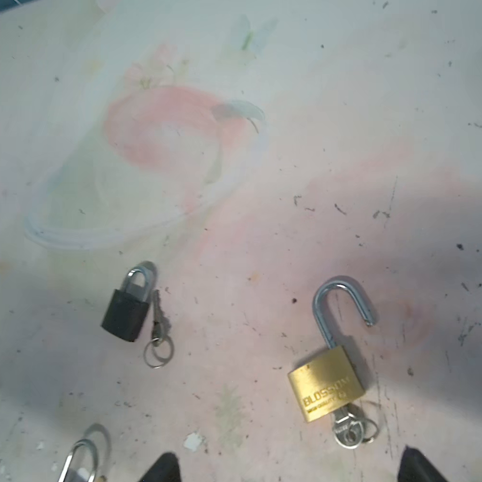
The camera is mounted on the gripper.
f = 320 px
(1) The distance from the gripper fingertips to the brass padlock at <326, 384> is what? Measure in meters. No need to be exact.
Solution: Approx. 0.08 meters.
